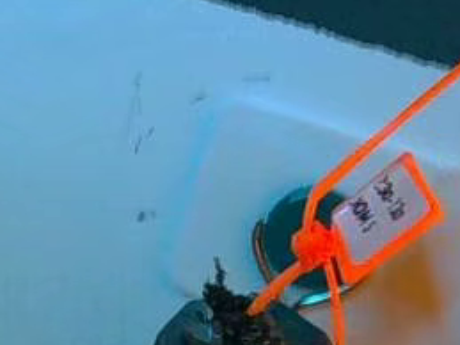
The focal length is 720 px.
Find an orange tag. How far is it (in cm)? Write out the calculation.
Pixel: (395, 208)
Edge pixels: (345, 244), (426, 184)
Span in the image = √((426 − 345)² + (244 − 184)²) = 101 px
True span ≈ 1.5 cm
Distance from the camera = focal length × true span / span in the image = 720 × 1.5 / 101 = 10.7 cm
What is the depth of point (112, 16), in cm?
14.2
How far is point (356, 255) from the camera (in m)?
0.11
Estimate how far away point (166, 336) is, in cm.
9.7
